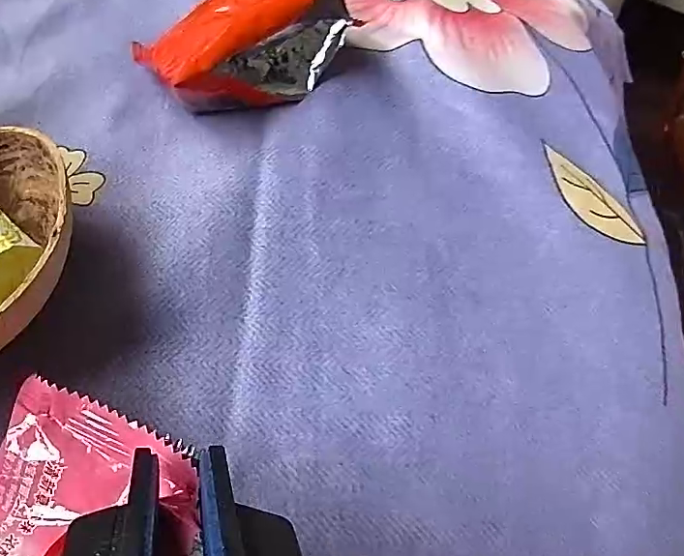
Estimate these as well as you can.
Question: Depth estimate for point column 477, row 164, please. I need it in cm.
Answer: Roughly 22.3 cm

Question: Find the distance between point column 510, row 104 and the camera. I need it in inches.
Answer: Roughly 9.5 in

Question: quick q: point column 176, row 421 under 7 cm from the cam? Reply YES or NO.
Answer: NO

